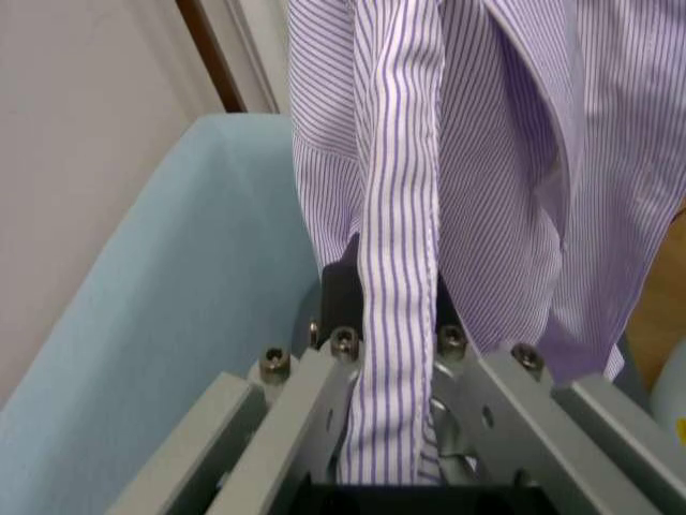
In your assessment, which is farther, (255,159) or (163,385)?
(255,159)

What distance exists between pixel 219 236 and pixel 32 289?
0.869 feet

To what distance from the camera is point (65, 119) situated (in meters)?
0.532

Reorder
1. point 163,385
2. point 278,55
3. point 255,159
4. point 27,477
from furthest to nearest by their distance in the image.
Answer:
point 278,55 > point 255,159 > point 163,385 > point 27,477

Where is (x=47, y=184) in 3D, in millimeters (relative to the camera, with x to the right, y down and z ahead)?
(-417, -82, 496)

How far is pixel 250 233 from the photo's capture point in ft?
2.349

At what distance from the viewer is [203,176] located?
0.634m

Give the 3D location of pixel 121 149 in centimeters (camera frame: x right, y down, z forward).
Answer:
(-39.1, -15.0, 62.3)

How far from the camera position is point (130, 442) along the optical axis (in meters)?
0.434

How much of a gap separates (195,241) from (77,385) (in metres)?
0.235

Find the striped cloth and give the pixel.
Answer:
(399, 279)

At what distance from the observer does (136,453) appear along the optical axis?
439 millimetres

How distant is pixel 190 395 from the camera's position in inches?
20.75

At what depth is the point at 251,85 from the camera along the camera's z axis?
3.590 feet

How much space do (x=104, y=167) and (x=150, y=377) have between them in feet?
0.973

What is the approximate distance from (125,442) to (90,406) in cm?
5.5

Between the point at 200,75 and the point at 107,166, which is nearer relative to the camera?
the point at 107,166

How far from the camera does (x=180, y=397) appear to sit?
51.1 cm
